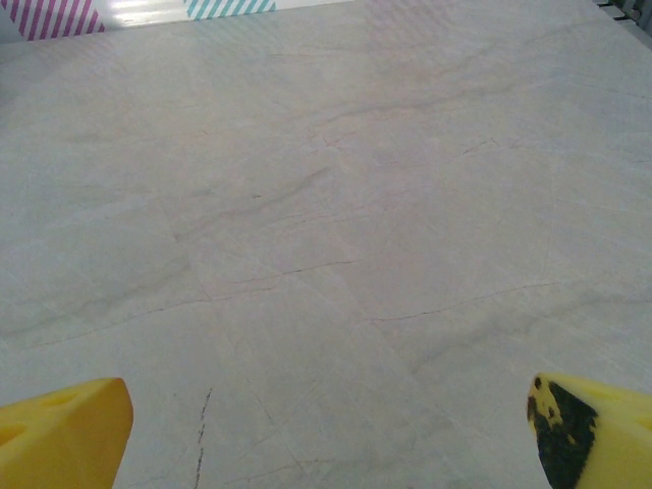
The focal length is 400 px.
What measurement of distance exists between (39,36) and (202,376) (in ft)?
1.418

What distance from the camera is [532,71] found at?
0.283 m

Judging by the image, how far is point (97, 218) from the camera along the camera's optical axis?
0.231 metres

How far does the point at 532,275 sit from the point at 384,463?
104 mm

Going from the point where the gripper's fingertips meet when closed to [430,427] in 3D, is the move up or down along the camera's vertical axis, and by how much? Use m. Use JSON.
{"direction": "down", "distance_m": 0.031}

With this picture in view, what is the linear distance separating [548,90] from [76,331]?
12.37 inches

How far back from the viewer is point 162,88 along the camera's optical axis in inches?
12.53

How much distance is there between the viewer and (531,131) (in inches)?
9.53

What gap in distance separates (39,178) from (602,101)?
1.208 feet

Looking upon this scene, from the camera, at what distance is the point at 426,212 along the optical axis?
209mm

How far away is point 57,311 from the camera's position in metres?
0.192

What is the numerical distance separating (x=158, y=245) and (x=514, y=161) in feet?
0.668

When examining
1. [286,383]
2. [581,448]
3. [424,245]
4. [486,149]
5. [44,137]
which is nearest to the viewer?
[581,448]

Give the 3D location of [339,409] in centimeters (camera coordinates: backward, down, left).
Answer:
(-15.1, 6.2, -0.7)

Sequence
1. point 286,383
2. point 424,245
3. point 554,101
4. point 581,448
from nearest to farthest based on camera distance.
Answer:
1. point 581,448
2. point 286,383
3. point 424,245
4. point 554,101

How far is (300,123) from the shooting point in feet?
0.883

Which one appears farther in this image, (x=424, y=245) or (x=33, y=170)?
(x=33, y=170)

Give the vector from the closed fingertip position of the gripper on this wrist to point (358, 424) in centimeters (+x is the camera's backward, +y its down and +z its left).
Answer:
(-5.5, 3.1, -1.2)

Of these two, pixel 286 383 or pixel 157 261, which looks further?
pixel 157 261

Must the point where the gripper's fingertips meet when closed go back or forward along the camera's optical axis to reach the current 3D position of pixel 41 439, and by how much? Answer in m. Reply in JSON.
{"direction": "back", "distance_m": 0.026}

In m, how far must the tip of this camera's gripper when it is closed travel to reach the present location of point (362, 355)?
0.073

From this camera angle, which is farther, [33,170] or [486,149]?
[33,170]

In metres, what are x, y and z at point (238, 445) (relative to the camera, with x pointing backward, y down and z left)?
(-0.147, 0.074, 0.030)

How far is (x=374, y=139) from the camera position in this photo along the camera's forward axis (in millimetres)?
251

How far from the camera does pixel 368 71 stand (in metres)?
0.303

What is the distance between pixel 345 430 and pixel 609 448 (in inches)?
3.70

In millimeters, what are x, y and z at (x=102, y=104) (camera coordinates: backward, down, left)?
(-311, -111, 171)
